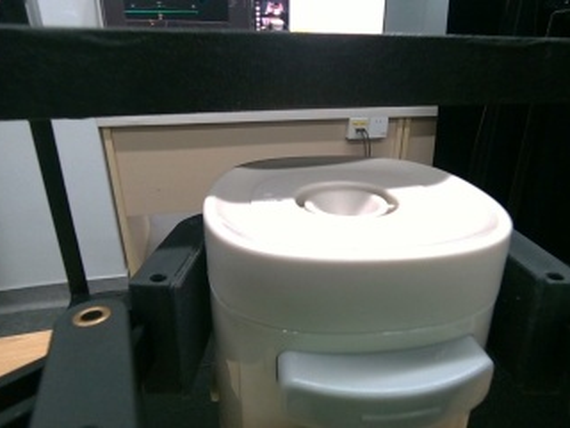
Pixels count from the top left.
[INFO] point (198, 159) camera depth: 150.8 centimetres
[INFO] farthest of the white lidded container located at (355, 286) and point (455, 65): Point (455, 65)
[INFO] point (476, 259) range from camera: 6.4 centimetres
